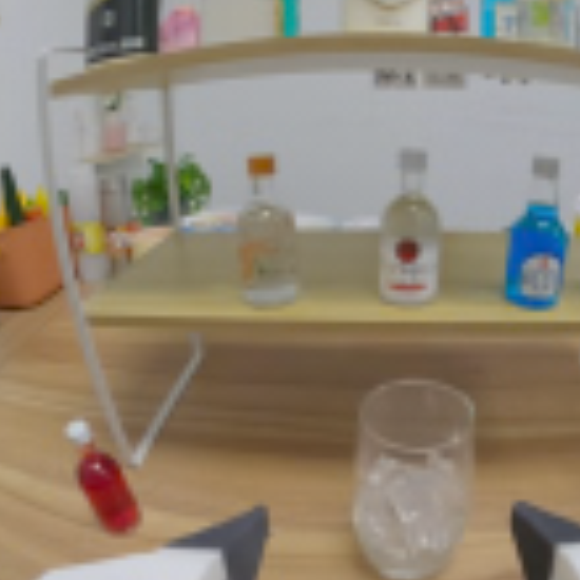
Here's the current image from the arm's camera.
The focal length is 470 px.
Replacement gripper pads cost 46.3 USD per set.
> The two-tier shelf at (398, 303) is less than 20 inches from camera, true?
yes
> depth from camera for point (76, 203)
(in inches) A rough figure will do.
30
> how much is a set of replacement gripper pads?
A set costs 46.3 USD.
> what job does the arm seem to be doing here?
It looks like it's preparing a drink, possibly a cocktail.
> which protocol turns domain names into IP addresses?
DNS
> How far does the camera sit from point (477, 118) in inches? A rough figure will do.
72
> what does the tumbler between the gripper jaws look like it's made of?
It looks like clear glass.
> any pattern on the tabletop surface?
Yes, it has a light wood grain pattern.
